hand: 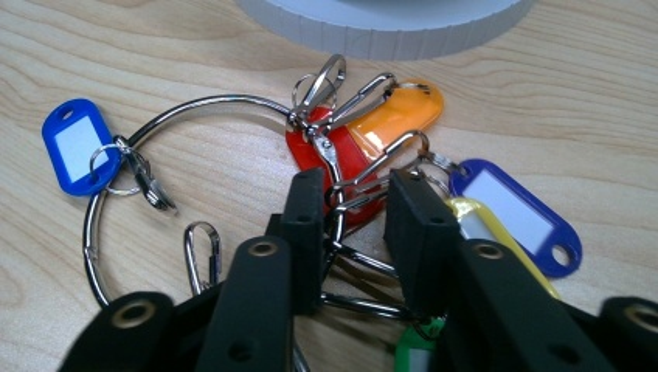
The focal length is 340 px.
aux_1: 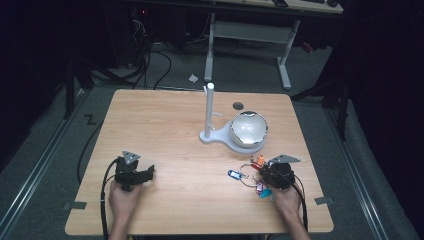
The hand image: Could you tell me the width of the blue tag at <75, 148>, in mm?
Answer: 22 mm
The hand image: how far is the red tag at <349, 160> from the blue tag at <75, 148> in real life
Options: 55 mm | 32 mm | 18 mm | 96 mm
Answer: 96 mm
